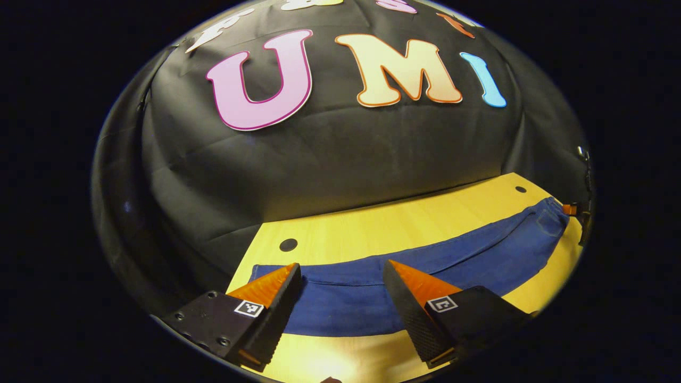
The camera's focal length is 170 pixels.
How much farther off is the table at [372, 223] than the small square black-and-white coded markers at [249, 308]? Roughly is fine.
16 in
How much farther off is the surface at [470, 115] than the jeans at [362, 301]? Roughly is fine.
5 in
How much farther off is the surface at [221, 253] than the surface at [264, 78]? Roughly is fine.
12 in
Quick one: depth of the surface at [289, 251]? Roughly is fine.
17 in
